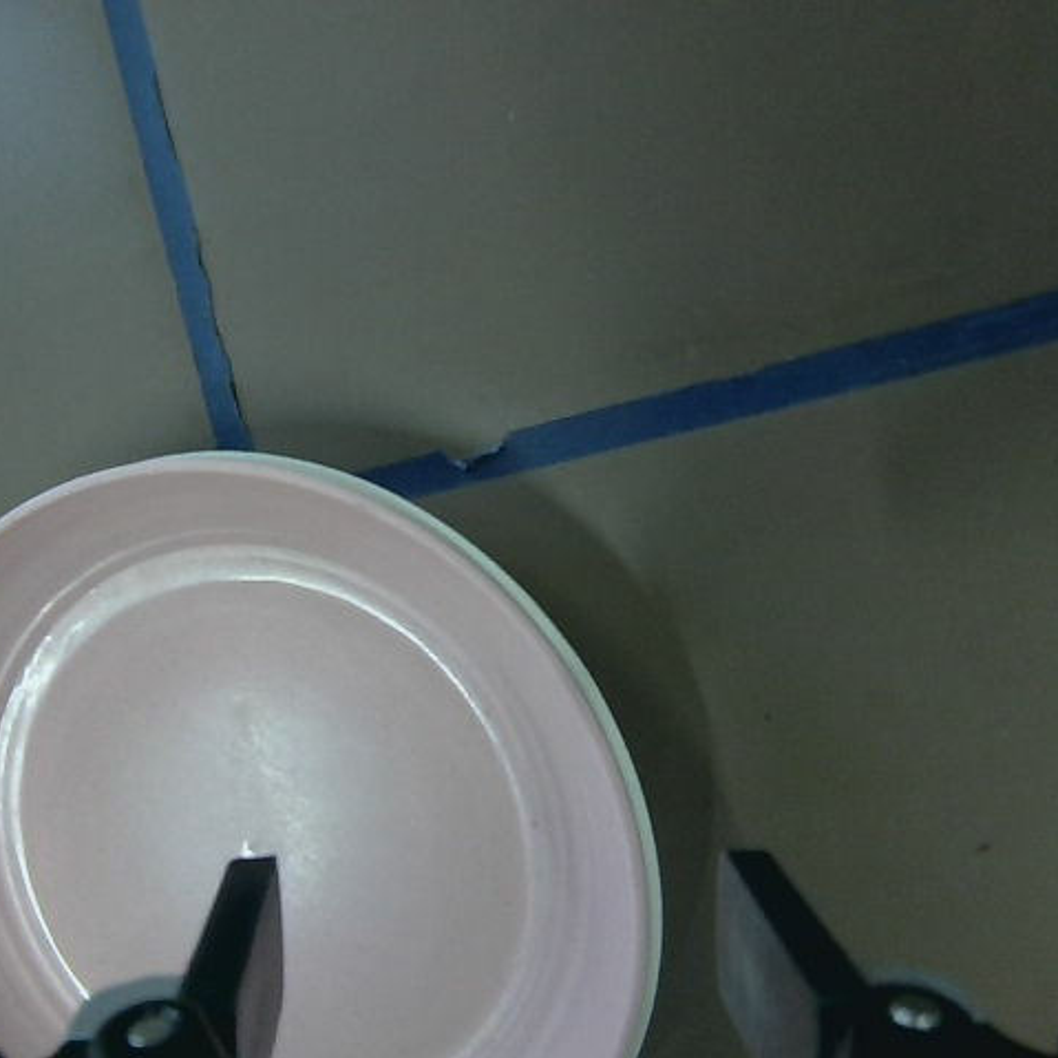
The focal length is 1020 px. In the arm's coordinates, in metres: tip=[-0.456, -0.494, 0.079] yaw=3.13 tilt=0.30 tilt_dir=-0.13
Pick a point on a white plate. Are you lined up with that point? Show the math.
White plate: pixel (197, 661)
Going straight down, the gripper lands at: (573, 759)
Offset right in the picture ~ -0.100 m
Offset up in the picture ~ 0.017 m
Picture right, in the arm's axes = (cos(yaw), sin(yaw)) = (cos(3.13), sin(3.13)) = (-1.000, 0.012)
Picture up, in the arm's axes = (-sin(yaw), cos(yaw)) = (-0.012, -1.000)
Move = offset right * picture right + offset up * picture up = -0.100 * (-1.000, 0.012) + 0.017 * (-0.012, -1.000) = (0.100, -0.018) m
Goal = tip + move = (-0.456, -0.494) + (0.100, -0.018) = (-0.356, -0.512) m
Length of the move = sqrt(0.100**2 + (-0.018)**2) = 0.102 m
Lined up (within 0.02 m)? 0.102 >= 0.02, so no
